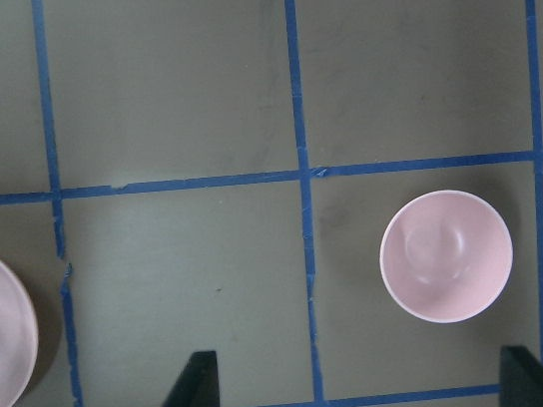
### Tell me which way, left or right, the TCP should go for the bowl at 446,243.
Looks like right.

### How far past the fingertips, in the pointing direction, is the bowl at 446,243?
Still 11.9 in.

